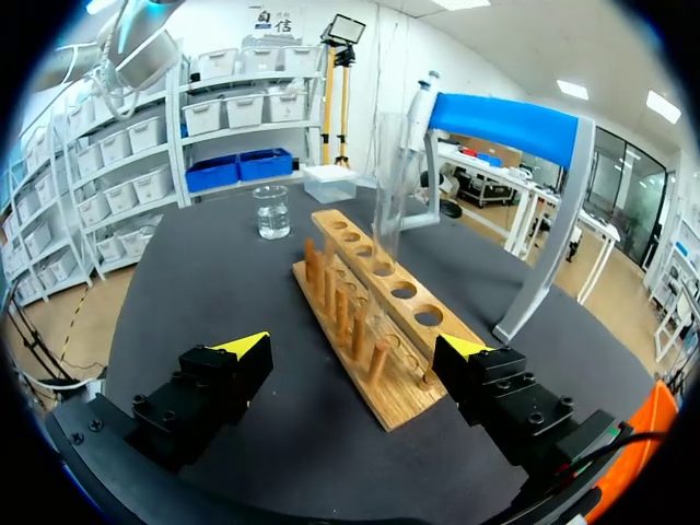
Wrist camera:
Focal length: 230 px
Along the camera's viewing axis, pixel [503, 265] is 35.8 cm out.
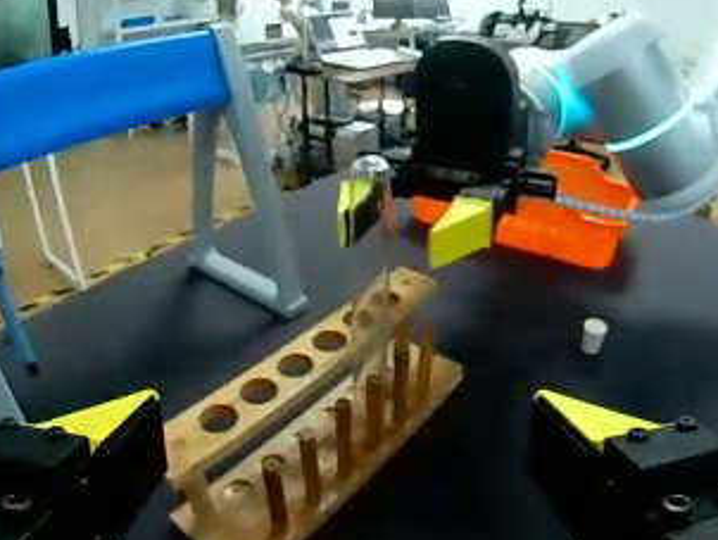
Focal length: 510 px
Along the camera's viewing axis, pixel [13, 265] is 212.2 cm out.
